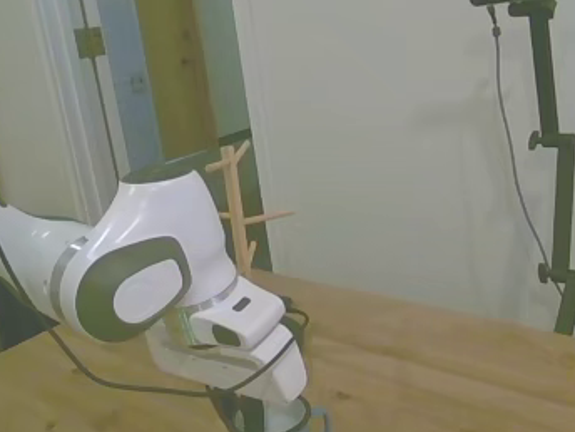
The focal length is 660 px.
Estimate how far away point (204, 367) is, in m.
0.711
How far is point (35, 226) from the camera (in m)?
0.635
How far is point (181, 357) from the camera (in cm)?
72.8
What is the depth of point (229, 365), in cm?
68.3
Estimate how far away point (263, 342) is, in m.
0.642
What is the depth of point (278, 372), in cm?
63.9
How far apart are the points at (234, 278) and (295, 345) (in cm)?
9.0
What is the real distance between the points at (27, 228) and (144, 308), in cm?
15.0
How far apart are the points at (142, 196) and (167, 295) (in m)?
0.092
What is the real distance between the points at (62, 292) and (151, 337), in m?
0.197
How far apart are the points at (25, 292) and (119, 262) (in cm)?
12.6
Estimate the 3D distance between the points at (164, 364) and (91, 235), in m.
0.231
